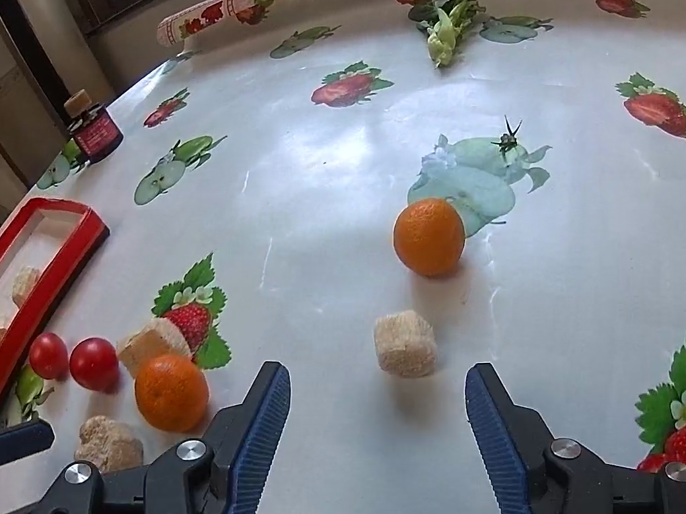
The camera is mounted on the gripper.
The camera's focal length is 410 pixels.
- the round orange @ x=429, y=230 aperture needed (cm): 3.3
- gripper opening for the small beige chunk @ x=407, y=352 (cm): 2.3
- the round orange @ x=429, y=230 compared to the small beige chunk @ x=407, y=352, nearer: small beige chunk
